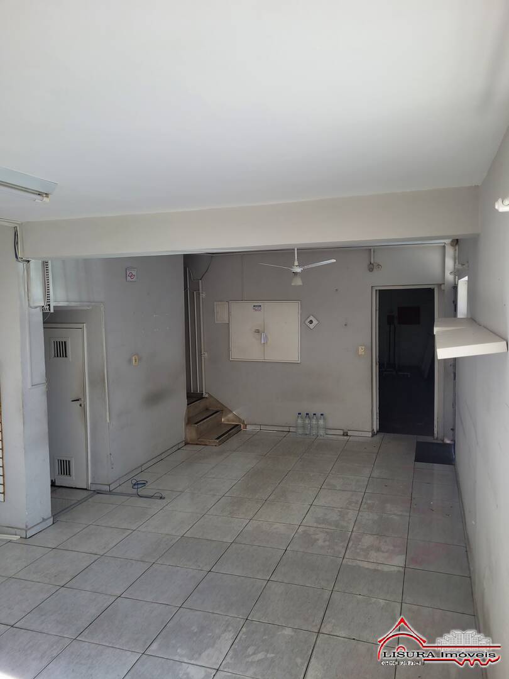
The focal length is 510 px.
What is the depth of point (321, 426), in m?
7.269
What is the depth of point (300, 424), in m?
7.340
